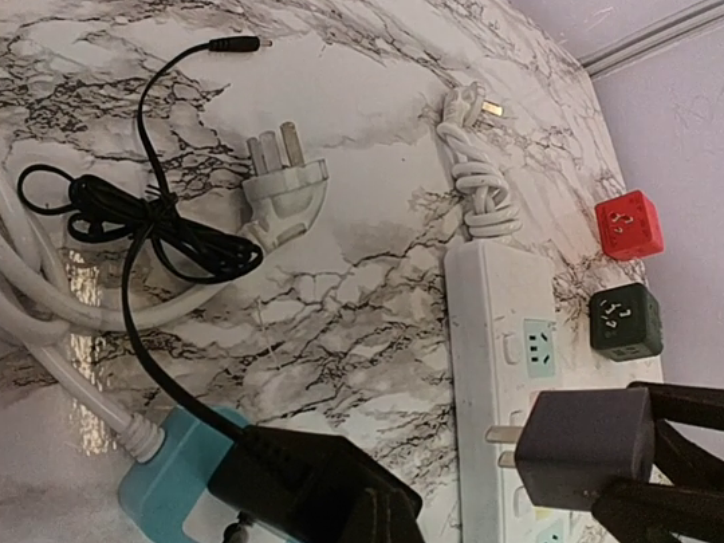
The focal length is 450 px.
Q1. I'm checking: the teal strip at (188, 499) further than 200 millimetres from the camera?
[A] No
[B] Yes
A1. [A]

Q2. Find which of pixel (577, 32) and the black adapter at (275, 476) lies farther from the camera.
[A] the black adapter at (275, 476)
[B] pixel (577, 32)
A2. [B]

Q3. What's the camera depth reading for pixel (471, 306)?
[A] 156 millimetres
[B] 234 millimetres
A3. [B]

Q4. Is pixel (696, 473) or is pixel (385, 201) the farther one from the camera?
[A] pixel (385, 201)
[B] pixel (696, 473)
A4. [A]

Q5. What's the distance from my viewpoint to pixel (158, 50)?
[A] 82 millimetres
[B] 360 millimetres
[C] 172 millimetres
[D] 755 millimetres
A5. [C]

